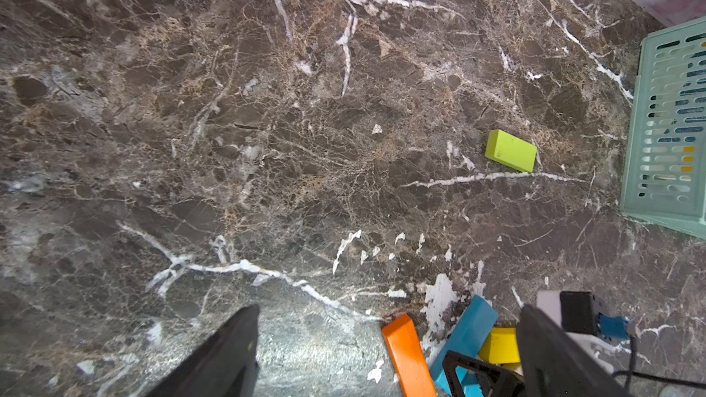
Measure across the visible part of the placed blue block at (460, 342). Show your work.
Physical size ≈ 3.4 cm
Endpoints: (450, 336), (477, 353)
Size in the image = √((477 - 450)² + (353 - 336)²) = 32 px
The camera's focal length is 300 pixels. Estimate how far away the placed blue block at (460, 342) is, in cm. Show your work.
Depth = focal length · physical size / size in the image = 300 · 3.4 / 32 = 31.9 cm
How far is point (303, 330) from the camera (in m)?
0.258
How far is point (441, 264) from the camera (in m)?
0.314
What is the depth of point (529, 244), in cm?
36.4
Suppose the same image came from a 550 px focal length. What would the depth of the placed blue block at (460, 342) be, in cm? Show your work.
Depth = focal length · physical size / size in the image = 550 · 3.4 / 32 = 58.4 cm
